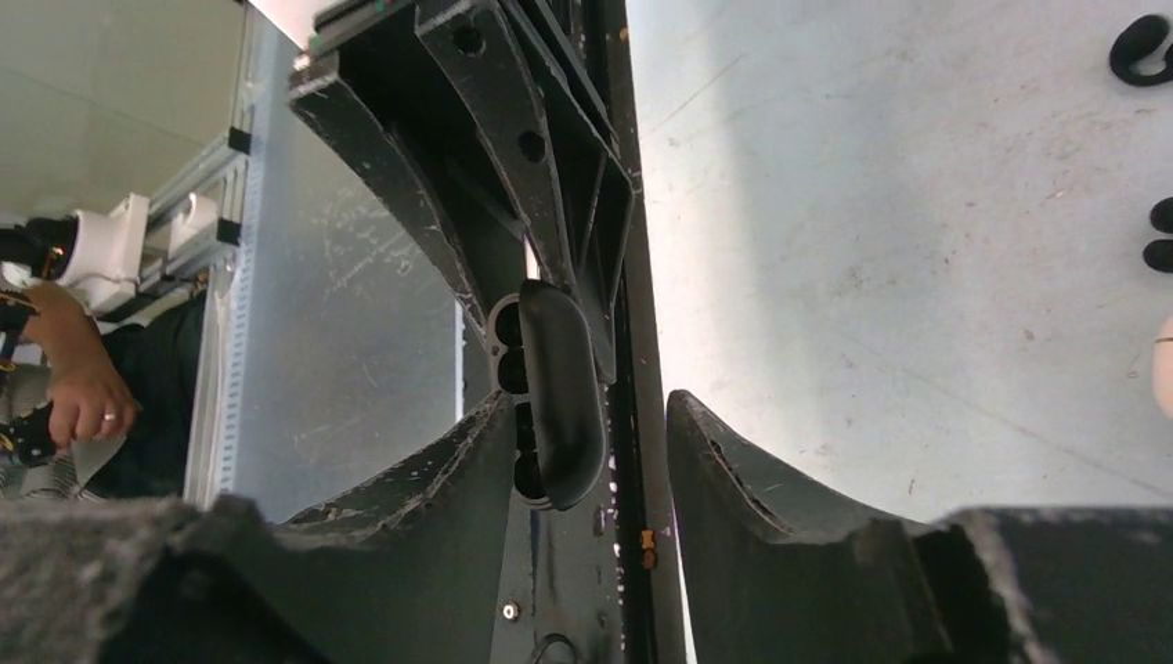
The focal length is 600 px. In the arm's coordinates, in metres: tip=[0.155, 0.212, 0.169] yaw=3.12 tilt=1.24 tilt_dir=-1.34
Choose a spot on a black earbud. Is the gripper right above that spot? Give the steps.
Black earbud: at (1137, 42)
Going straight down, the gripper lands at: (798, 447)
Gap right in the image: about 0.146 m
Gap up in the image: about 0.141 m
Image right, in the arm's axes = (cos(yaw), sin(yaw)) = (cos(3.12), sin(3.12)) = (-1.000, 0.022)
Image up, in the arm's axes = (-sin(yaw), cos(yaw)) = (-0.022, -1.000)
Move = gap right * image right + gap up * image up = 0.146 * (-1.000, 0.022) + 0.141 * (-0.022, -1.000) = (-0.149, -0.138) m
Goal = tip + move = (0.155, 0.212) + (-0.149, -0.138) = (0.006, 0.074) m
Length of the move = sqrt((-0.149)^2 + (-0.138)^2) = 0.203 m
Lined up (within 0.02 m)? 0.203 >= 0.02, so no
